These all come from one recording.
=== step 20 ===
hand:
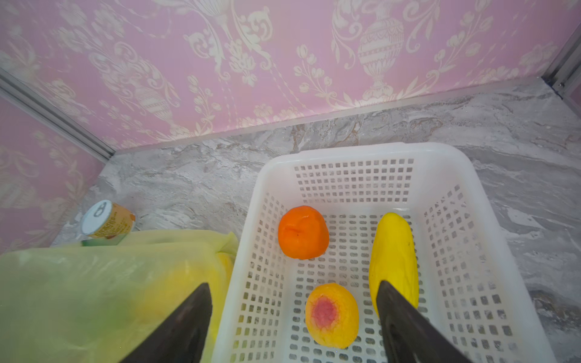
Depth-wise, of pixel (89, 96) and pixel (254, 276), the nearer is pixel (254, 276).
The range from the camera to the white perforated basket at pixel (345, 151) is 0.28 m.
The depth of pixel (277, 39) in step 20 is 0.39 m.
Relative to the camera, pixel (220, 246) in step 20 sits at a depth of 0.32 m.
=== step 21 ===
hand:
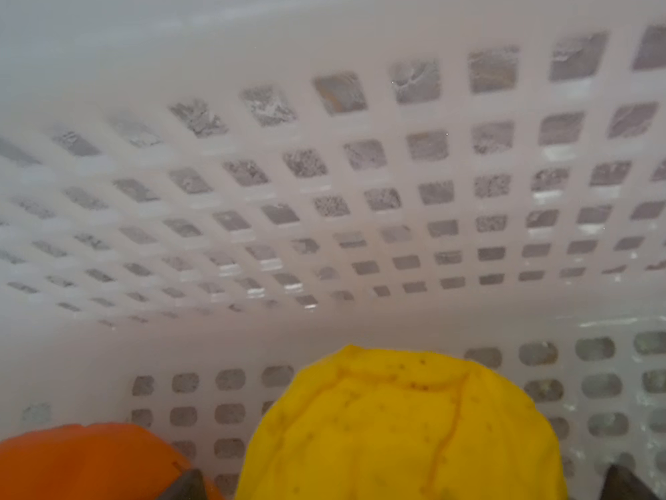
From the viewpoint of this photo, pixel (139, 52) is 0.06 m away.
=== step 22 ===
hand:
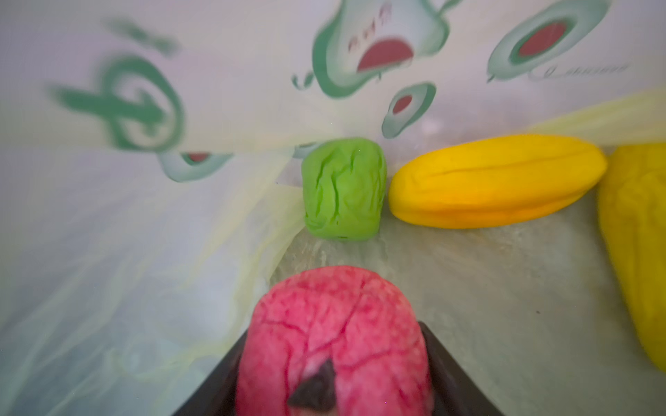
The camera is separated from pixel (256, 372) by 0.06 m.
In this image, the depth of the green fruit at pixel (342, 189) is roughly 0.17 m.
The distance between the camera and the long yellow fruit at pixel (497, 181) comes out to 0.15 m.
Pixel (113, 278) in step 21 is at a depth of 0.12 m.
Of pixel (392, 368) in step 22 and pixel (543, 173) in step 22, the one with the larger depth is pixel (543, 173) in step 22.
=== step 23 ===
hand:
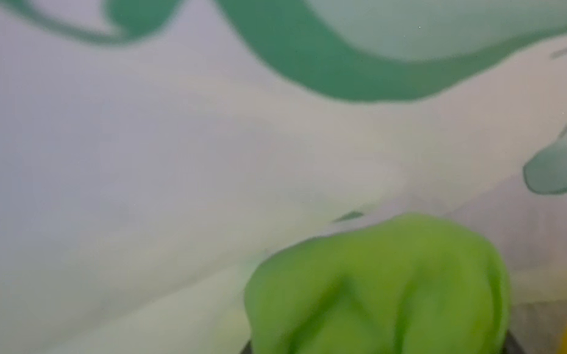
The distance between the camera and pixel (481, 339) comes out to 0.08 m.
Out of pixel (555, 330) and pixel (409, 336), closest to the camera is pixel (409, 336).
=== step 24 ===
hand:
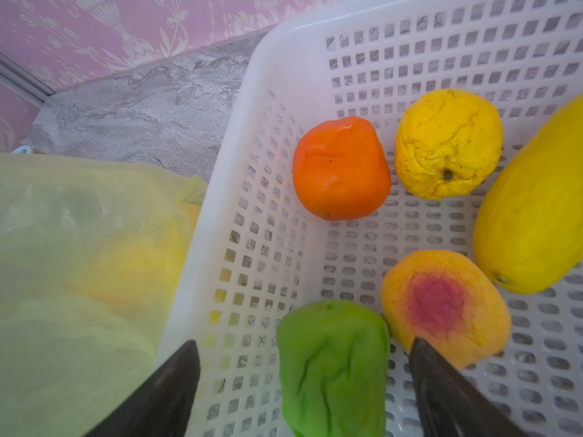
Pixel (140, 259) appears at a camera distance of 0.17 m.
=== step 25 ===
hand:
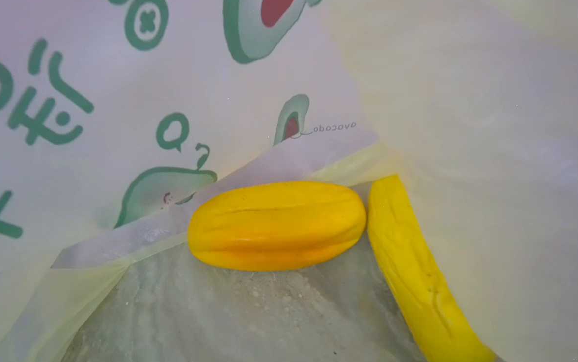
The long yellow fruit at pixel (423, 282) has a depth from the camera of 0.19 m.
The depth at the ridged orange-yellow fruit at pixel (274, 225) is 0.22 m.
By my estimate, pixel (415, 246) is 0.20 m from the camera.
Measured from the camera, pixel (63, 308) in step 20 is 0.18 m away.
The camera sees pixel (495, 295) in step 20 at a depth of 0.18 m.
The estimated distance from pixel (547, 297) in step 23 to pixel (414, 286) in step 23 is 0.06 m.
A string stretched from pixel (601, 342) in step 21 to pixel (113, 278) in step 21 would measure 0.13 m.
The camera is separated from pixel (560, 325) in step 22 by 0.14 m.
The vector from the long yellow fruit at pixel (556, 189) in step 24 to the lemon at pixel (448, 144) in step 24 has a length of 0.06 m.
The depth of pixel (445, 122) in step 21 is 0.06 m.
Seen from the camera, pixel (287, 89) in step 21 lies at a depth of 0.06 m.
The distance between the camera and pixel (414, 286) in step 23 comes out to 0.08 m.
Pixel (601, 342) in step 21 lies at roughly 0.12 m from the camera.
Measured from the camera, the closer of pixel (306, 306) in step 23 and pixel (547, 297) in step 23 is pixel (306, 306) in step 23.
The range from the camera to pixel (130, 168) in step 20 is 0.60 m.
